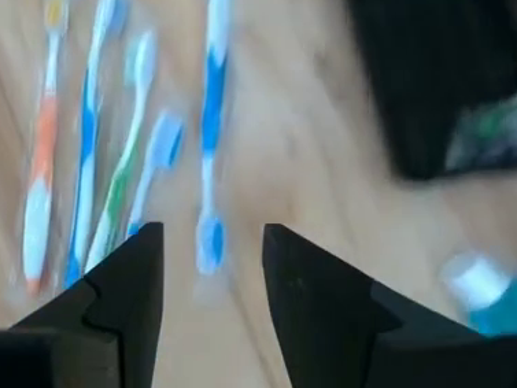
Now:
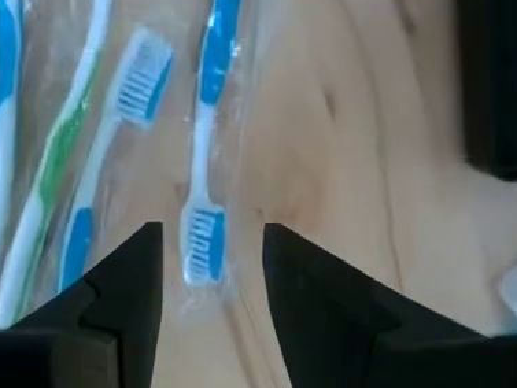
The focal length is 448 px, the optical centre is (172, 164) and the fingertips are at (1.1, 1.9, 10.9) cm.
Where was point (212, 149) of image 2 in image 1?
[214, 181]
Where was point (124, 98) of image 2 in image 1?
[156, 153]
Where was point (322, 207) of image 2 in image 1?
[295, 216]
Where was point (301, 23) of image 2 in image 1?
[262, 96]
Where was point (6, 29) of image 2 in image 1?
[88, 119]
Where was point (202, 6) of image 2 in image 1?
[199, 94]
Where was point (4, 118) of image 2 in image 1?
[87, 168]
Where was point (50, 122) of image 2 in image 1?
[112, 170]
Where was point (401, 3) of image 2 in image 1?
[326, 75]
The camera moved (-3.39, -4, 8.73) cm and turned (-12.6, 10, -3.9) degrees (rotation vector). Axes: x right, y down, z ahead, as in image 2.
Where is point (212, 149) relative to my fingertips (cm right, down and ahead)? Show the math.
Same point in image 1: (214, 181)
Lens distortion: small
With the camera's turn undone = (214, 181) rotated by (12.6, -10, 3.9) degrees = (138, 82)
Disparity in x = 138 - 212 = -74 px
Pixels from centre = 138 - 172 = -34 px
Depth = (focal length · move right - pixels from centre · move ahead) / disparity = (448 · (-3.39) - (-34) · 8.73) / (-74) = (-1518.72 - (-296.82)) / (-74) = -1221.9 / (-74) = 16.5 cm
Right of the camera = (x - centre x) · depth / focal length = (212 - 172) · 16.5 / 448 = 1.5 cm
Down from the camera = (y - centre y) · depth / focal length = (149 - 164) · 16.5 / 448 = -0.6 cm
Offset = (right, down, depth) - fingertips = (1.5, -0.6, 16.5) - (1.1, 1.9, 10.9) = (0.4, -2.5, 5.6) cm
Between the fingers? no
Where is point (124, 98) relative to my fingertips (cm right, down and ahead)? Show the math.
Same point in image 1: (156, 153)
Lens distortion: small
With the camera's turn undone = (156, 153) rotated by (12.6, -10, 3.9) degrees = (79, 47)
Disparity in y = 47 - 98 = -51 px
Pixels from centre = 47 - 164 = -117 px
Depth = (focal length · move down - pixels from centre · move ahead) / disparity = (448 · (-4) - (-117) · 8.73) / (-51) = (-1792 - (-1021.41)) / (-51) = -770.59 / (-51) = 15.1 cm
Right of the camera = (x - centre x) · depth / focal length = (124 - 172) · 15.1 / 448 = -1.6 cm
Down from the camera = (y - centre y) · depth / focal length = (98 - 164) · 15.1 / 448 = -2.2 cm
Offset = (right, down, depth) - fingertips = (-1.6, -2.2, 15.1) - (1.1, 1.9, 10.9) = (-2.7, -4.1, 4.2) cm
Between the fingers? no
